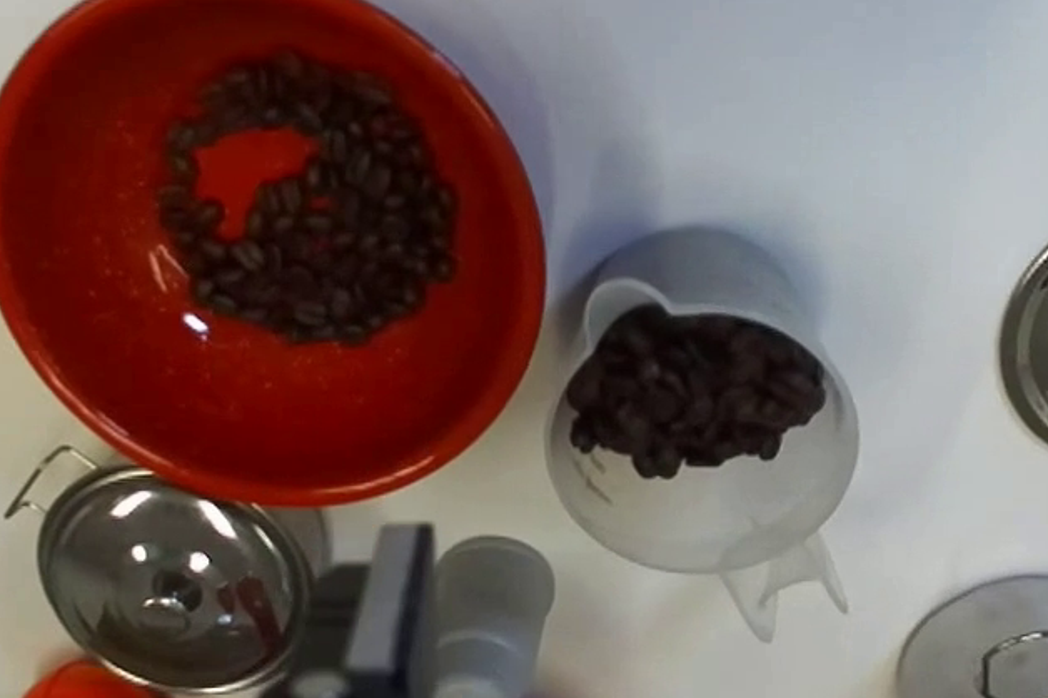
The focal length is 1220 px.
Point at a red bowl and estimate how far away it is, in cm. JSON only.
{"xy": [276, 424], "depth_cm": 39.6}
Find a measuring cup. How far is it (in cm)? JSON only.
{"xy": [728, 520], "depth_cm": 35.8}
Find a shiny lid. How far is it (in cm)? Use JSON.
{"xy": [172, 566], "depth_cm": 41.5}
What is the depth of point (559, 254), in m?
0.390
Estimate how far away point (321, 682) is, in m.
0.116
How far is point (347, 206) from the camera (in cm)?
38.0
